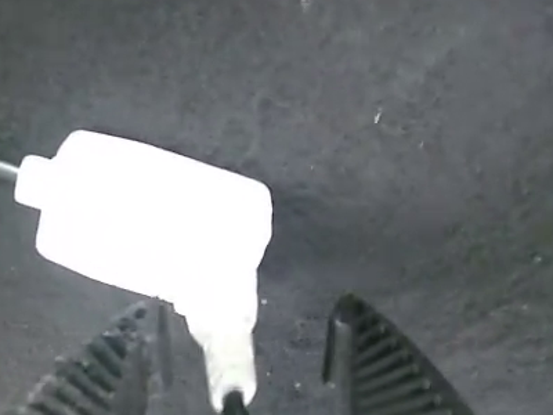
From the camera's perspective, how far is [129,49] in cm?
13.3

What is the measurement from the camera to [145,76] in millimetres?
136

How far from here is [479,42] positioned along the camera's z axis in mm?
135

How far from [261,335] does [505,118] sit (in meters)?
0.08

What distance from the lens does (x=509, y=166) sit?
14.9 centimetres

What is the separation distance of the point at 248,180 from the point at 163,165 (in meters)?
0.02

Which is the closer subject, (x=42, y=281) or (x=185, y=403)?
(x=42, y=281)

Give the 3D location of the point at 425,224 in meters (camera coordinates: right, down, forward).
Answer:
(0.035, 0.004, 0.155)

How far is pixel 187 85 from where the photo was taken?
13.7 centimetres

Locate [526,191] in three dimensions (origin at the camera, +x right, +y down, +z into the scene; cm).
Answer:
(5.7, -0.3, 15.2)

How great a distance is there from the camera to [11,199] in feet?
0.49

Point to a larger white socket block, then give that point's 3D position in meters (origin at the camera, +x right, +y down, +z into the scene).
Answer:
[145, 217], at (-0.030, 0.002, 0.140)

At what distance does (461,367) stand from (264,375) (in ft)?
0.18

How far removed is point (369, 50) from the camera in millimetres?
135

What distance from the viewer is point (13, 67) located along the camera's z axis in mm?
134

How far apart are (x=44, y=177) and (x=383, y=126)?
0.08m

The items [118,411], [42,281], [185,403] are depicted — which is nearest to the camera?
[118,411]

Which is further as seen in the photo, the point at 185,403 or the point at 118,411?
the point at 185,403
